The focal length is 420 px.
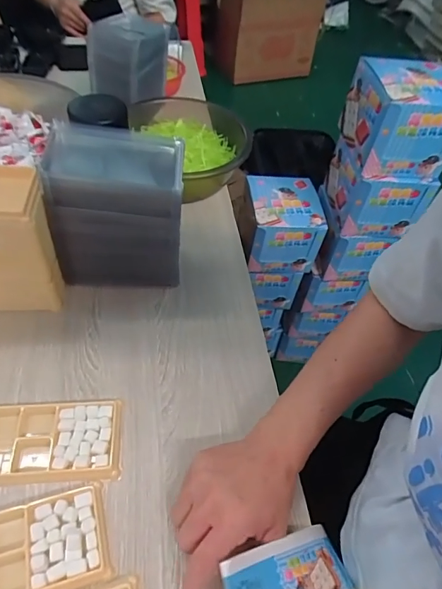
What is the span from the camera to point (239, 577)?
0.32m

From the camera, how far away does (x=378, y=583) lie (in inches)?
13.94

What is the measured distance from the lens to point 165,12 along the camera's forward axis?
171.1 cm

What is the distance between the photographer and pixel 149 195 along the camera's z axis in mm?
434

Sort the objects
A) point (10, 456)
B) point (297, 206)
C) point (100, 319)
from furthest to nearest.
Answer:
point (297, 206) > point (100, 319) > point (10, 456)

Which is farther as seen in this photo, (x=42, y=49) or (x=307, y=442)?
(x=42, y=49)

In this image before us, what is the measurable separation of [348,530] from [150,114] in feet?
2.21

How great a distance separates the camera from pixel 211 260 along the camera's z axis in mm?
592

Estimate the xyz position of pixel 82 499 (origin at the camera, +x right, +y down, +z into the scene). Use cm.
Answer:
(-12.2, 18.2, 37.4)

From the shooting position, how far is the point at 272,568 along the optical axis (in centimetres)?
33.8

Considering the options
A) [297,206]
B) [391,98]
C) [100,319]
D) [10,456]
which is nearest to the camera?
[10,456]

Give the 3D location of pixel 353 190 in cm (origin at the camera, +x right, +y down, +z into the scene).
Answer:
(24.3, -19.2, 77.7)

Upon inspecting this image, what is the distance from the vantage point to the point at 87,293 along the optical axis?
1.779ft

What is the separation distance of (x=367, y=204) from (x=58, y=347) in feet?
1.95

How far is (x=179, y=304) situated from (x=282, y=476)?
25.2cm

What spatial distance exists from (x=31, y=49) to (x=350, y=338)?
3.222 ft

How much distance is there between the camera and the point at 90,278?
525mm

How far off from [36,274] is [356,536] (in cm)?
41.8

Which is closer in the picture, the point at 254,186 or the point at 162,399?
the point at 162,399

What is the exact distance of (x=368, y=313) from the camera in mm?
411

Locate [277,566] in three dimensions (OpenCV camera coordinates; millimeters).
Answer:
(46, 219, 341)

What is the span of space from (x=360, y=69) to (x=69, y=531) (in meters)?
0.85

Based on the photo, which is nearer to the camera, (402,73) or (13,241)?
(13,241)
